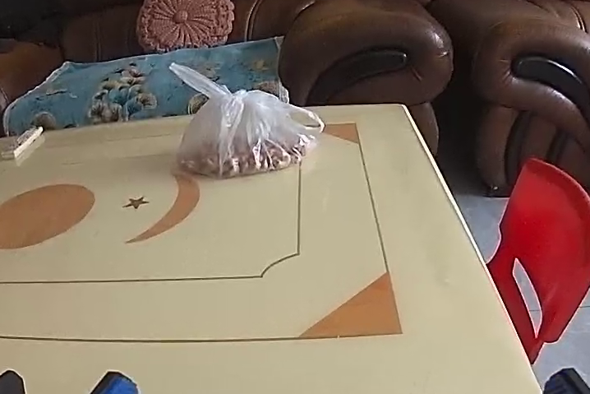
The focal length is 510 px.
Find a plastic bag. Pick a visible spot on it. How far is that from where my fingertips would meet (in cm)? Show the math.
Where the fingertips would meet: pixel (343, 373), depth ≈ 12.9 cm
Plastic bag: pixel (242, 132), depth ≈ 76.1 cm
Ahead = object depth − fingertip depth = 76.1 − 12.9 = 63.2 cm
Right of the fingertips ≈ -15.0 cm
Down from the fingertips ≈ -19.2 cm
Distance = √(ahead² + right² + down²) = √(63.2² + (-15.0)² + (-19.2)²) = 67.7 cm
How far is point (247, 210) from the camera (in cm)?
68.0
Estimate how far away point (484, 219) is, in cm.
149.6
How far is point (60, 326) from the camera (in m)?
0.48
